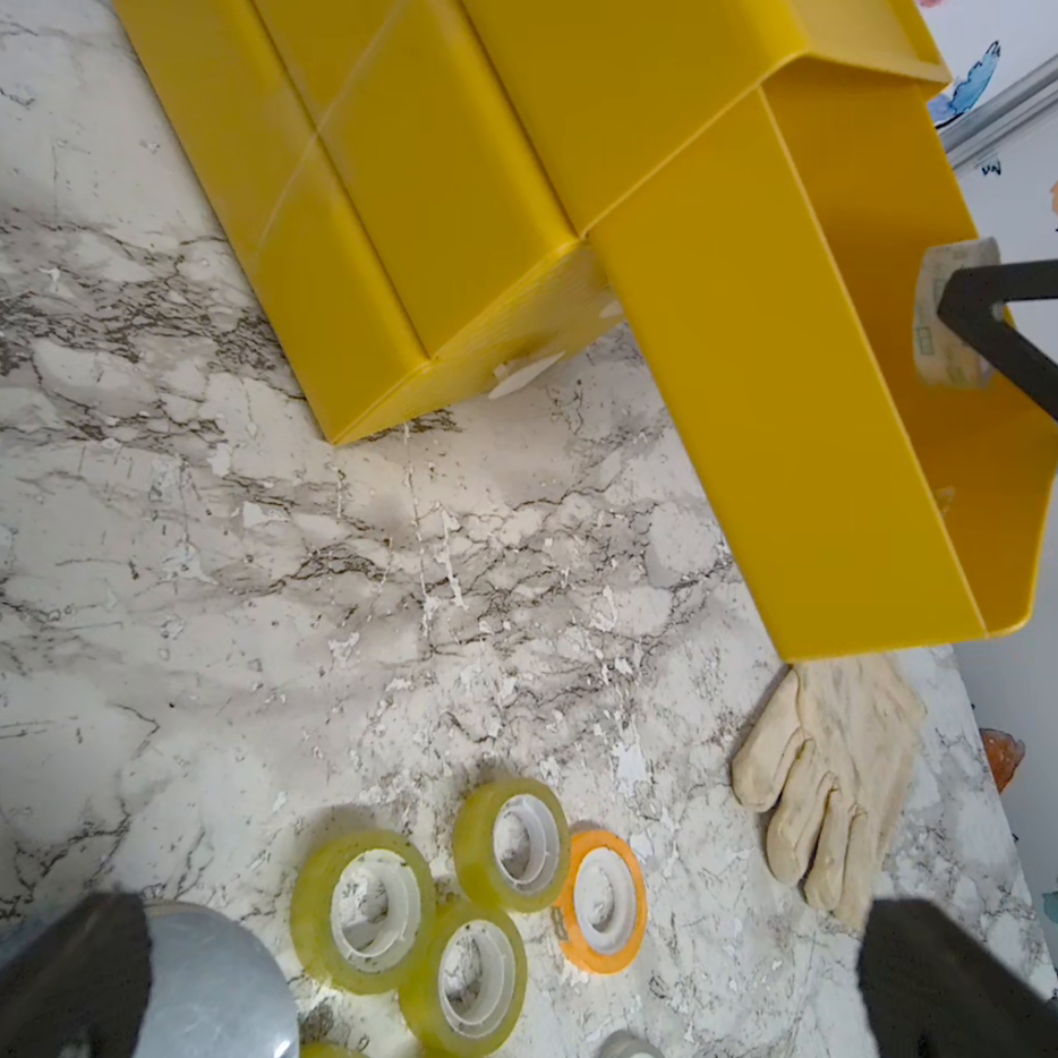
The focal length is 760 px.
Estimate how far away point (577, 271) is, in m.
0.244
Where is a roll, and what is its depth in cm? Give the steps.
Position in the image: (360, 904)
Opposite edges: (295, 891), (425, 926)
Apparent size = sqrt((425 - 295)^2 + (926 - 891)^2) = 135 px
True size ≈ 4.8 cm
Distance from the camera = focal length * true size / apparent size = 760 * 4.8 / 135 = 27.0 cm
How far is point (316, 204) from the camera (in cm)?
27.6
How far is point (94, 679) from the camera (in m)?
0.241
